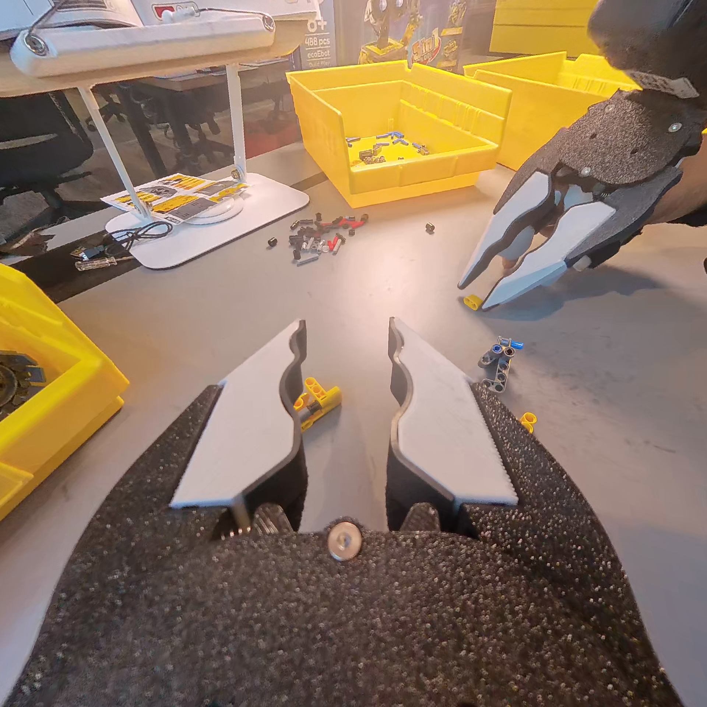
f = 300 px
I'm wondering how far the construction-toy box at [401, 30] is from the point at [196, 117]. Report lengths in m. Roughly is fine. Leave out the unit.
1.65
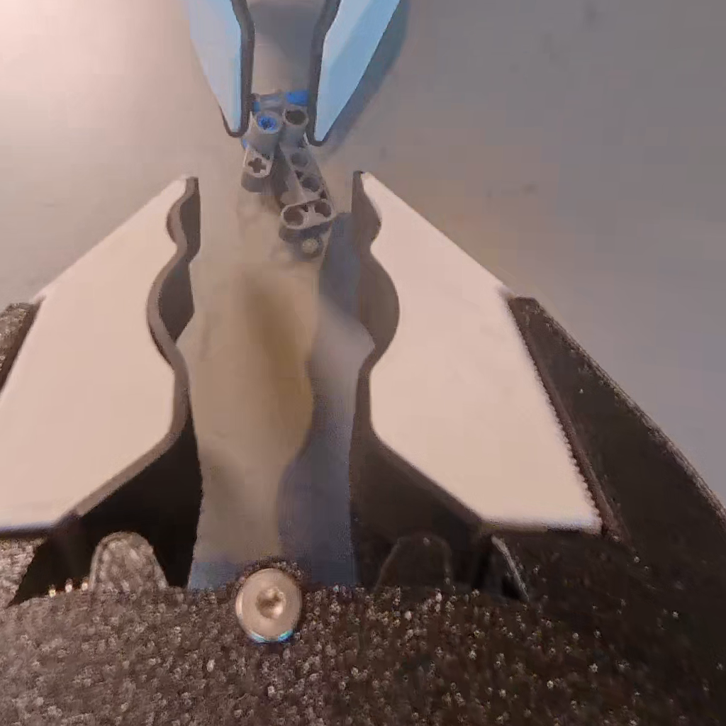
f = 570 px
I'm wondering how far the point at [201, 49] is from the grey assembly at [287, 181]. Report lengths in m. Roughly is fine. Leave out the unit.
0.04
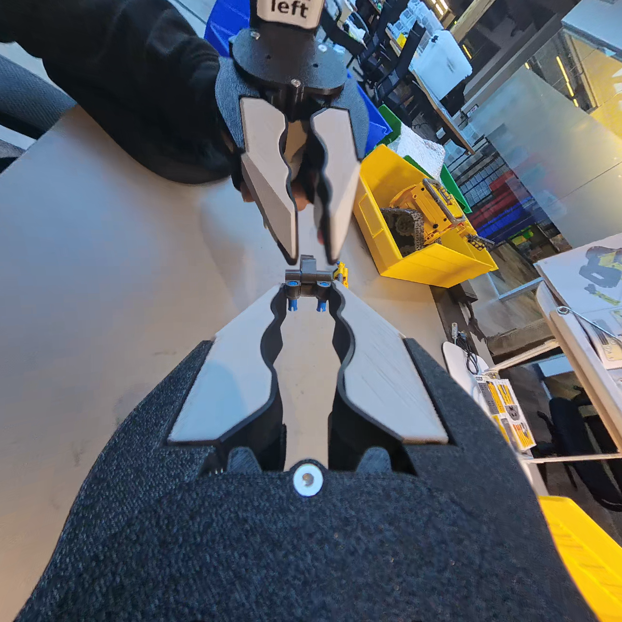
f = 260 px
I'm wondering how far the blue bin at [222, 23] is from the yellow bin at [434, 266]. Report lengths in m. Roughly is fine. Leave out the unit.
0.49
